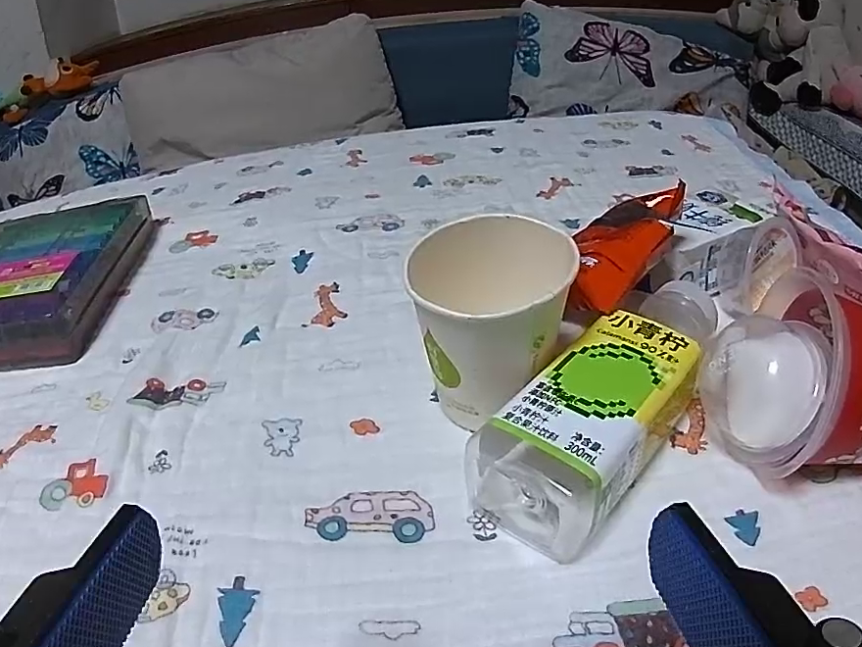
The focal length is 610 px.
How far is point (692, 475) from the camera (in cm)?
24.2
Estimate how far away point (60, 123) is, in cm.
121.4
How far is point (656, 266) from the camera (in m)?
0.305
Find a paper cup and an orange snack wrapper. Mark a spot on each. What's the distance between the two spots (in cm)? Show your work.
Paper cup: at (490, 281), depth ≈ 28.2 cm
Orange snack wrapper: at (615, 246), depth ≈ 29.2 cm
Offset across the image ≈ 7.1 cm
Depth offset = 29.2 - 28.2 = 1.0 cm
Total distance = √(offset across the image² + depth offset²) = √(7.1² + 1.0²) = 7.2 cm
